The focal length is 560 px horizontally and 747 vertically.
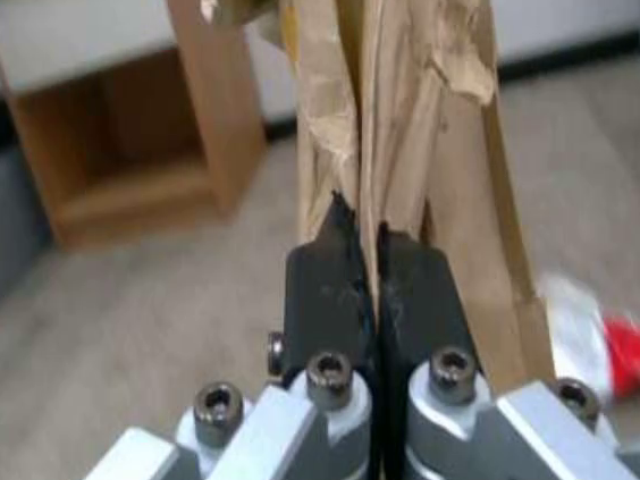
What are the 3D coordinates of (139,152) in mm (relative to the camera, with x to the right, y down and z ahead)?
(-443, -161, 1335)

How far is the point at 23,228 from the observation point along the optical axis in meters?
1.133

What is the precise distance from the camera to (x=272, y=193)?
1.122 meters

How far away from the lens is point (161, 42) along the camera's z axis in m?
0.975

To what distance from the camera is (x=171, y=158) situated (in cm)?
122.9

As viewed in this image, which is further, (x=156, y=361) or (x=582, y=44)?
(x=582, y=44)

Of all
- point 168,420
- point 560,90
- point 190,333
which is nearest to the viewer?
point 168,420

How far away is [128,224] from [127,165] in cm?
20.7

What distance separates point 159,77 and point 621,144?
3.146 ft

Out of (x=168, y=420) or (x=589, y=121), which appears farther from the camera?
(x=589, y=121)

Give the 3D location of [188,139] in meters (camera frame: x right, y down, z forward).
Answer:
(-0.310, -0.179, 1.296)

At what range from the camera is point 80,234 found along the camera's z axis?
114.1 centimetres

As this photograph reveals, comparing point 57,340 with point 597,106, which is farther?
point 597,106

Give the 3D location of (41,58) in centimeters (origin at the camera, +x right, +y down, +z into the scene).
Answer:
(-52.2, -25.5, 101.3)

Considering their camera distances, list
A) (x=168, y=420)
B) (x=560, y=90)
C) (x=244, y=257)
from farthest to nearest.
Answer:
(x=560, y=90)
(x=244, y=257)
(x=168, y=420)

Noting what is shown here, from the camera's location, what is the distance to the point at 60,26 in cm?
98.5

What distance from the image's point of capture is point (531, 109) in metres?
1.098

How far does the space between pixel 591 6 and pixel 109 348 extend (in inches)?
41.17

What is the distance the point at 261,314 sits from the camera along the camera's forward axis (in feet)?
2.612

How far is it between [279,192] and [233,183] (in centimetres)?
9.6

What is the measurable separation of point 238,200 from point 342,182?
3.300 ft

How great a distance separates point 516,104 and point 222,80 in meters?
0.599

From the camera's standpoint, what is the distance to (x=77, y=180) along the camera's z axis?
3.945ft
